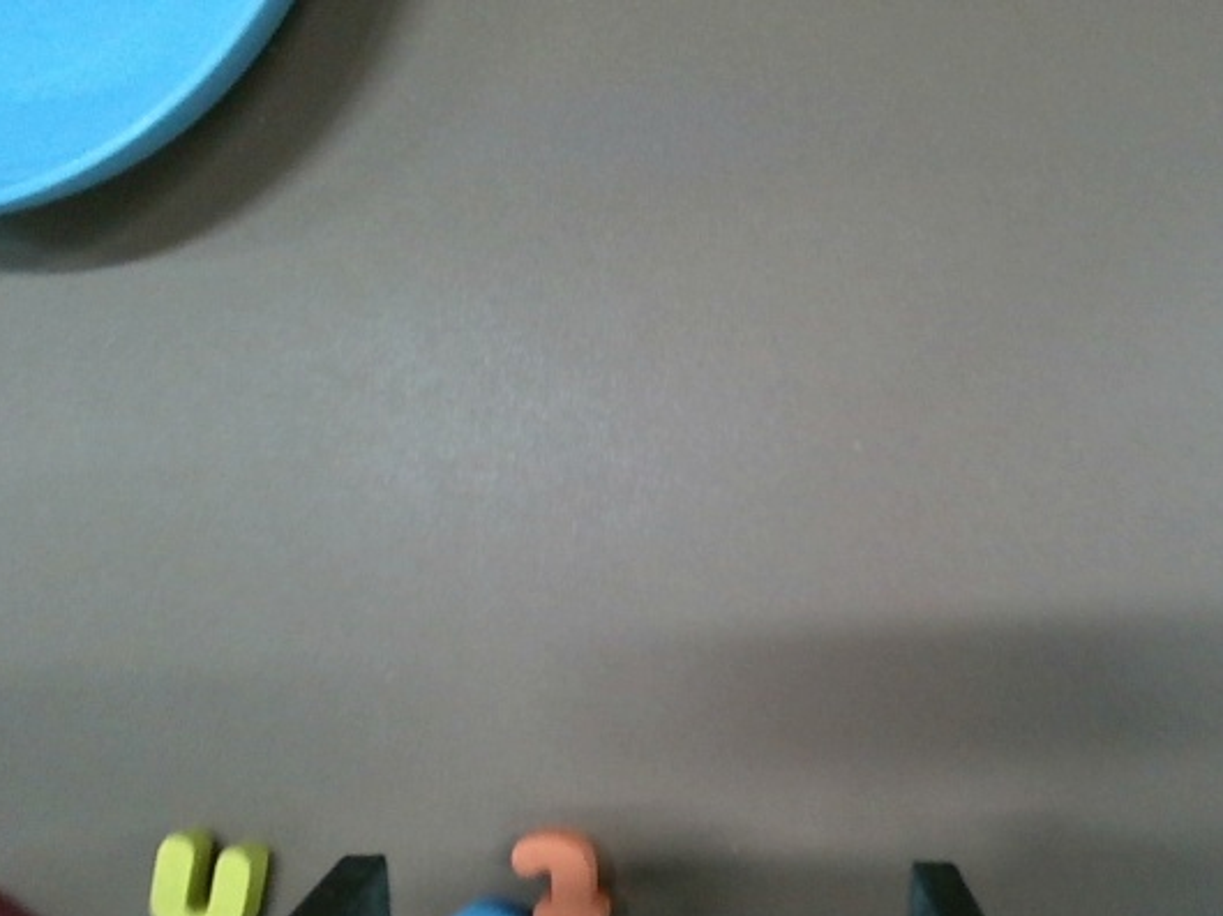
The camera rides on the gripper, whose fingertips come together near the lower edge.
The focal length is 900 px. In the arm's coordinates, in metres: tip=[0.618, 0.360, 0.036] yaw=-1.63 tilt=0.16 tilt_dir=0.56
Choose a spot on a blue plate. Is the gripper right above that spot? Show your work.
Blue plate: at (81, 81)
Where the gripper would land: (685, 816)
Offset right in the image ≈ -0.134 m
Offset up in the image ≈ 0.169 m
Image right, in the arm's axes = (cos(yaw), sin(yaw)) = (cos(-1.63), sin(-1.63)) = (-0.059, -0.998)
Image up, in the arm's axes = (-sin(yaw), cos(yaw)) = (0.998, -0.059)
Move = offset right × image right + offset up × image up = -0.134 × (-0.059, -0.998) + 0.169 × (0.998, -0.059) = (0.177, 0.124) m
New position = tip + move = (0.618, 0.360) + (0.177, 0.124) = (0.795, 0.484) m
Length of the move = √(0.177² + 0.124²) = 0.216 m
Lined up (within 0.02 m)? 0.216 ≥ 0.02, so no
